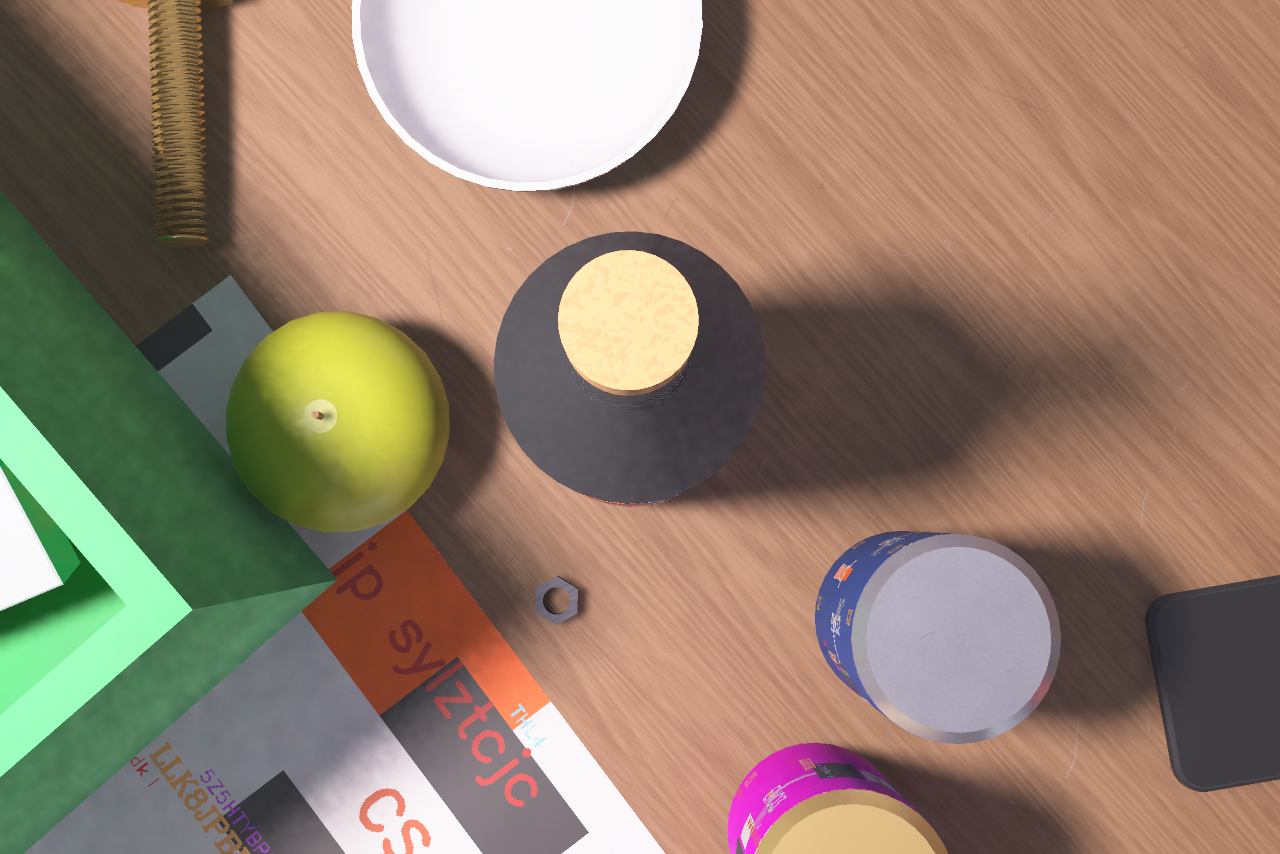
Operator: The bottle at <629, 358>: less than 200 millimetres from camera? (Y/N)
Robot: N
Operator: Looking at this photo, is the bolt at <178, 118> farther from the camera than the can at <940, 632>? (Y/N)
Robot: Y
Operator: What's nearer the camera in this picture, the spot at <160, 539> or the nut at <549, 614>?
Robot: Pretty sure it's the spot at <160, 539>.
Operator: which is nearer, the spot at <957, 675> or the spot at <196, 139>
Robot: Pretty sure it's the spot at <957, 675>.
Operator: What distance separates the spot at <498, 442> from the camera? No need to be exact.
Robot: About 673 millimetres from the camera.
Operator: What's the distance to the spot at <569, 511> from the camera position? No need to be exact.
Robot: 672 millimetres.
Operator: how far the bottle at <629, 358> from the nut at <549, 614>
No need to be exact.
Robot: 302 millimetres or so.
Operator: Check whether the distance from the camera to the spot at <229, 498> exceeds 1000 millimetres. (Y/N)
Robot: N
